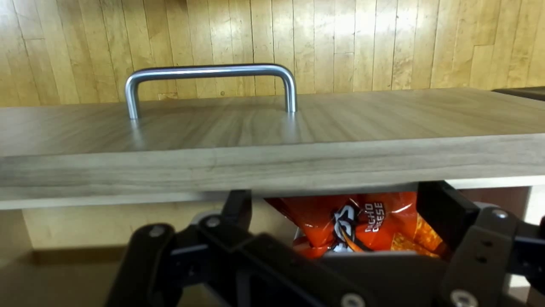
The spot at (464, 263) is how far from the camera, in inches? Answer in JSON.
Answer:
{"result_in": 3.1}
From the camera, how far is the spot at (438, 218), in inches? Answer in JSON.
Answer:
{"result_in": 5.4}
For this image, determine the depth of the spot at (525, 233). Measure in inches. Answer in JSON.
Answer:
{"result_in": 4.2}
